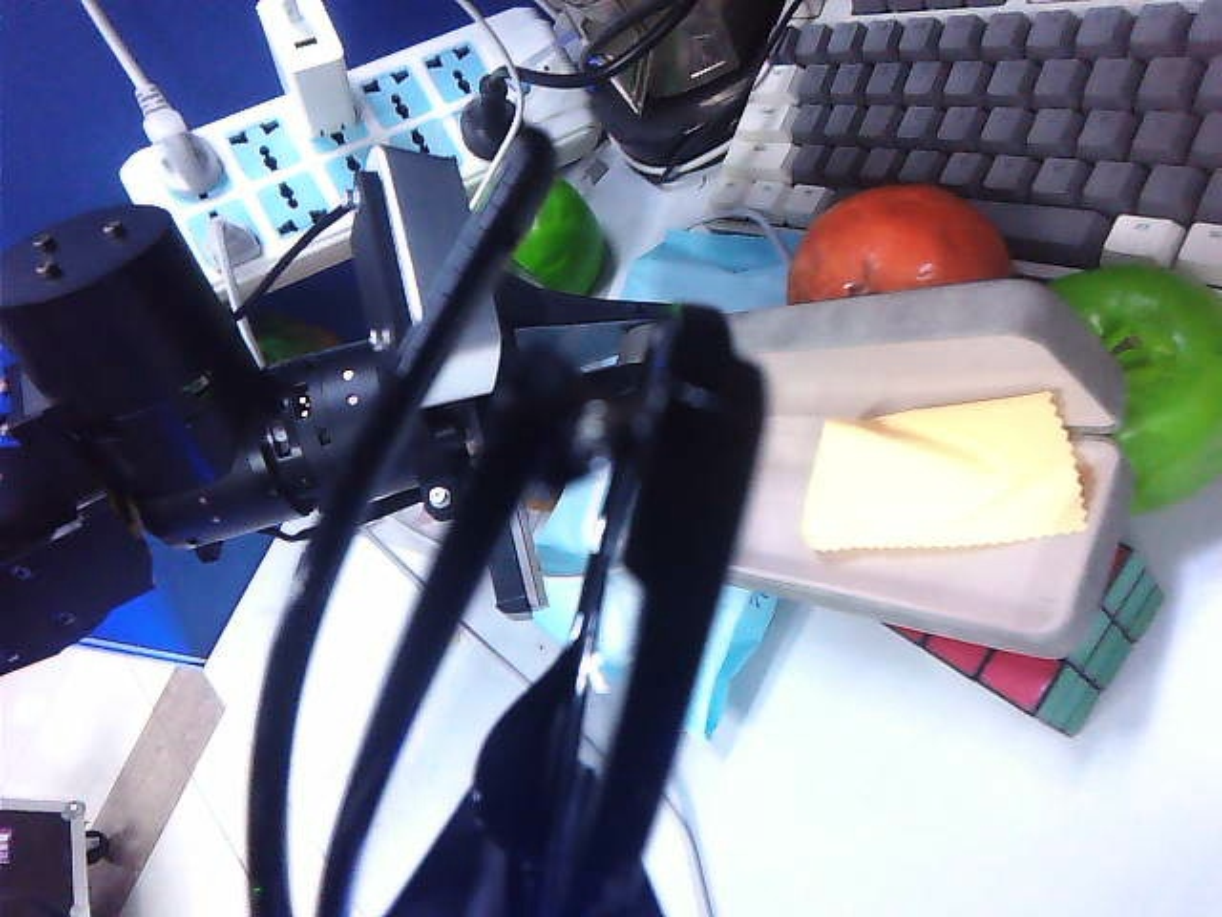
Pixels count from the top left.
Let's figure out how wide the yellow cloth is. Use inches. about 1.8 inches
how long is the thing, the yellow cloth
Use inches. about 3.2 inches
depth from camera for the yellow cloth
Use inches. about 10.0 inches
